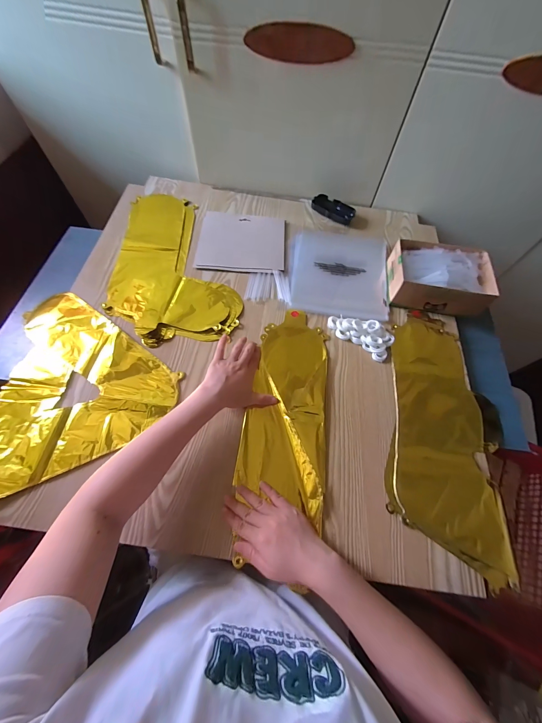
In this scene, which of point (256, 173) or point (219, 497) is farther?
point (256, 173)

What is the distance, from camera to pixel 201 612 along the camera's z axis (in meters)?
0.289

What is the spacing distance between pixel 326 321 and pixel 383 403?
19.2 cm

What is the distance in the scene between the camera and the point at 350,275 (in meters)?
0.616

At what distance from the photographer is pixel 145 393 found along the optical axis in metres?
0.474

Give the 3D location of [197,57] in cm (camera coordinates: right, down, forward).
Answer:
(-14.1, -58.1, 52.5)

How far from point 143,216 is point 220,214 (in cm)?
18.9

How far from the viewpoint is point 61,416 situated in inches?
17.80

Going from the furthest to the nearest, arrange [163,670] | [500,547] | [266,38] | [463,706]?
[266,38] → [500,547] → [463,706] → [163,670]

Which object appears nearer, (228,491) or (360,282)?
(228,491)

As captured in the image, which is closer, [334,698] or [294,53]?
[334,698]

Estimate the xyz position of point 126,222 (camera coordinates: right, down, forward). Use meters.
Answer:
(-0.351, -0.336, 0.667)

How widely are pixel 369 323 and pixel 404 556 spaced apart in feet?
1.246

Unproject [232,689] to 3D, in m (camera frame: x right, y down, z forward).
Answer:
(-0.030, 0.252, 0.211)

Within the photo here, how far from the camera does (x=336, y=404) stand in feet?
1.587

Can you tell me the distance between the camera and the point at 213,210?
0.702 m

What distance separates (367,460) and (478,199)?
0.754 meters

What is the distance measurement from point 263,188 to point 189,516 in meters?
0.774

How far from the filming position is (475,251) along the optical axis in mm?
577

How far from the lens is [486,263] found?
0.564m

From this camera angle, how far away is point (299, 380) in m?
0.497

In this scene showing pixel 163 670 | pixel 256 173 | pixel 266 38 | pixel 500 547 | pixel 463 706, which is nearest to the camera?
pixel 163 670

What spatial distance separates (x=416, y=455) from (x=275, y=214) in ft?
2.067
